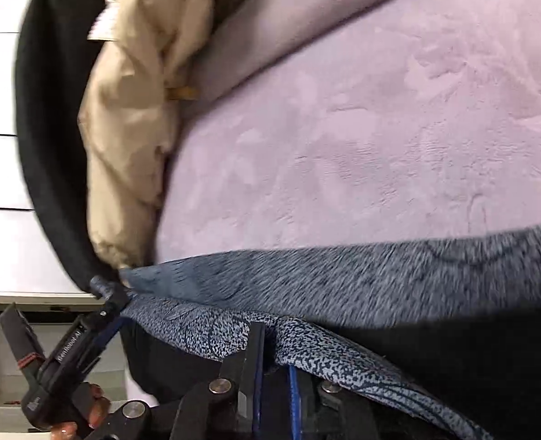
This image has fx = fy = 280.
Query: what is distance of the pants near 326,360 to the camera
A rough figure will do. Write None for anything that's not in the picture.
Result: 0.08 m.
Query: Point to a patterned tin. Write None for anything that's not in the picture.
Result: None
